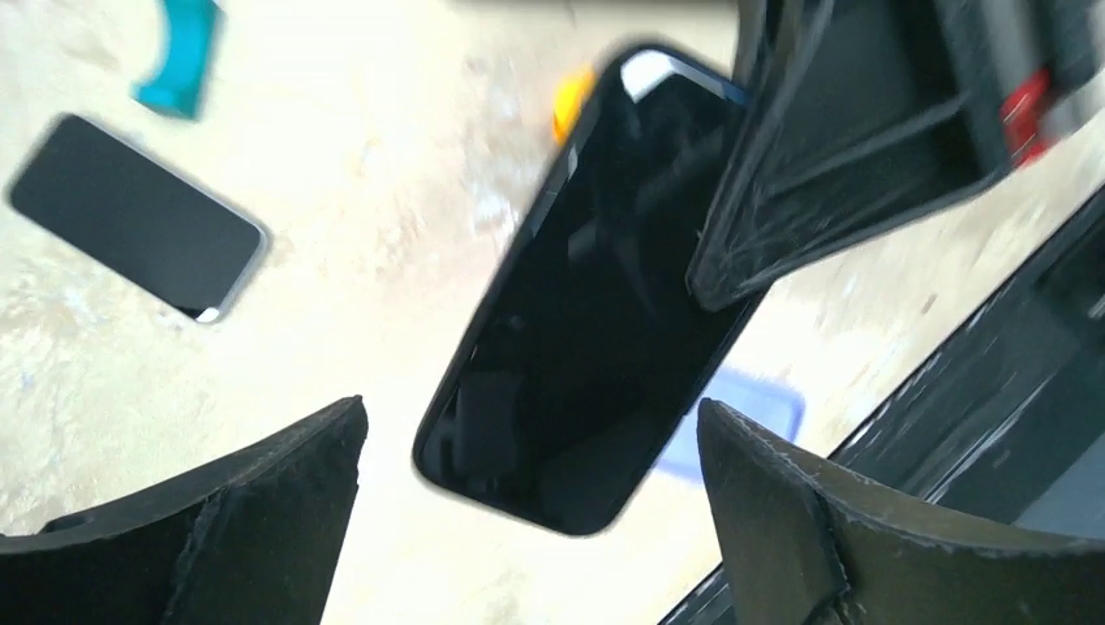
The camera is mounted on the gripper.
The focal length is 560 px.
Query: 20 centimetres: is the phone wider than that? Write 1 for yes and 0 for no.
Result: 0
Query: i need the depth for the phone
Answer in cm. A rough figure will do. Spell it out.
Result: sixteen centimetres
